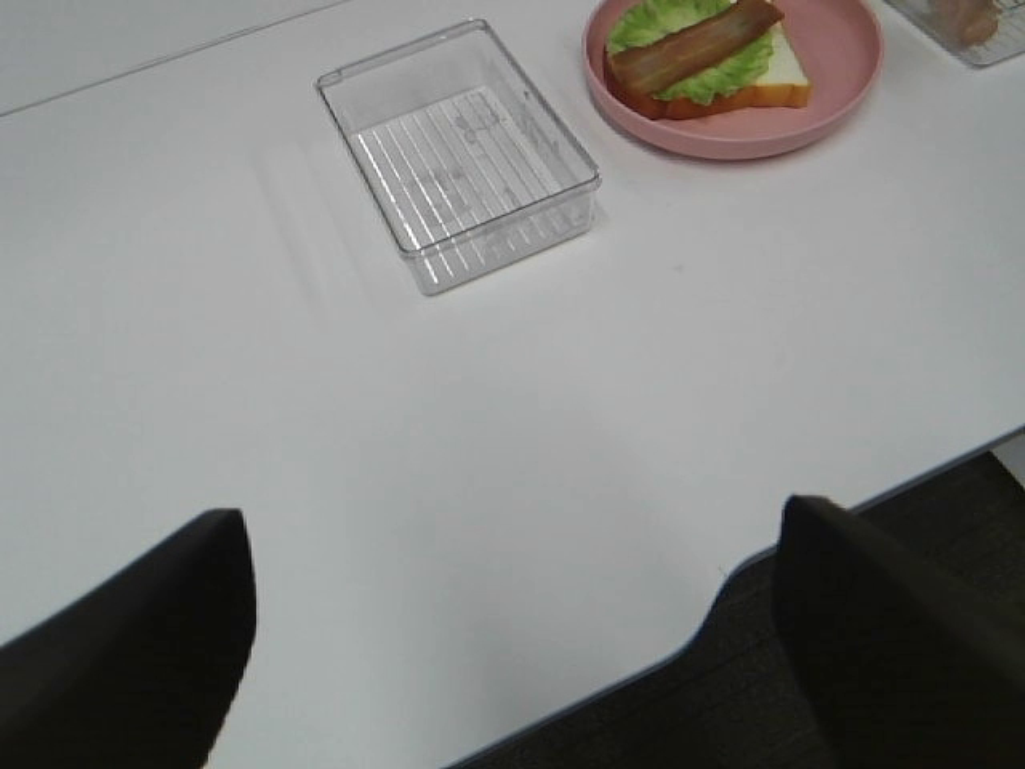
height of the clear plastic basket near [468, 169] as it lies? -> Its top is 4.9 centimeters up.
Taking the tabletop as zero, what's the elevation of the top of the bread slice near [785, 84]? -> It reaches 2.5 centimeters.
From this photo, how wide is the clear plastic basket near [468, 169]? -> Probably around 13.7 centimeters.
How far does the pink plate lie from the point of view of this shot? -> The depth is 58.2 centimeters.
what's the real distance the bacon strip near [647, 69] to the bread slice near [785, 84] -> Somewhere around 9.4 centimeters.
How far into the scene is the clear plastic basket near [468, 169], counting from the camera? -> Close to 56.4 centimeters.
